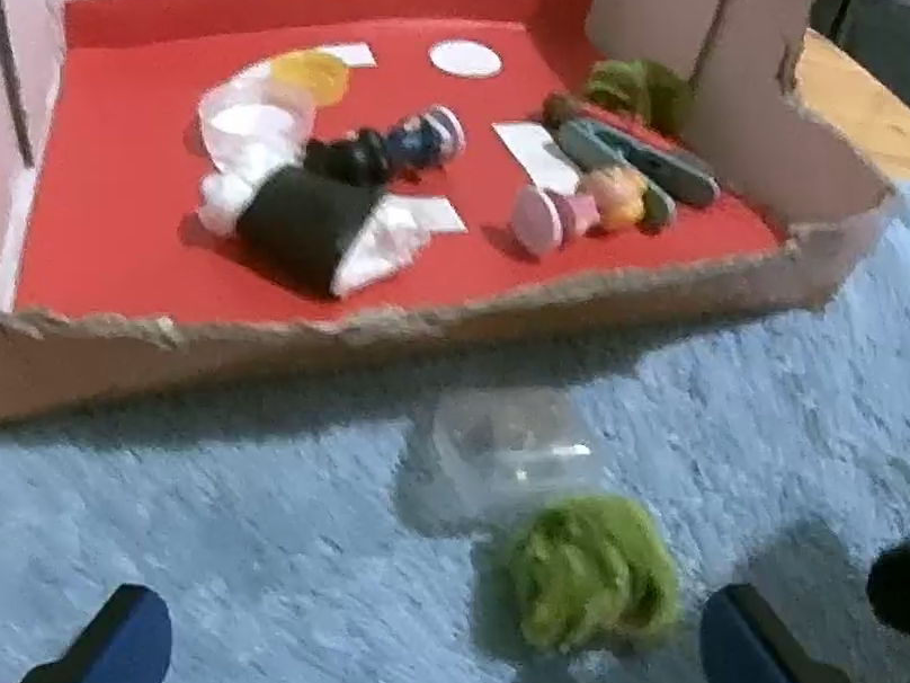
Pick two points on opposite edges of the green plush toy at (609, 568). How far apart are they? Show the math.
Actual size ~ 3.3 cm
Opposite edges: (513, 592), (668, 554)
Size in pixels = sqrt((668 - 513)**2 + (592 - 554)**2) = 160 px
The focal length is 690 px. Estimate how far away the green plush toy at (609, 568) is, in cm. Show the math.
Depth = focal length * actual size / size in pixels = 690 * 3.3 / 160 = 14.2 cm
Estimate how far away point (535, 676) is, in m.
0.134
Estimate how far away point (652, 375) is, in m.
0.188
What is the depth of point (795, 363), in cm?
20.2
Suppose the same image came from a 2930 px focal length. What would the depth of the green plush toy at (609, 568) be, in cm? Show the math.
Depth = focal length * actual size / size in pixels = 2930 * 3.3 / 160 = 60.4 cm
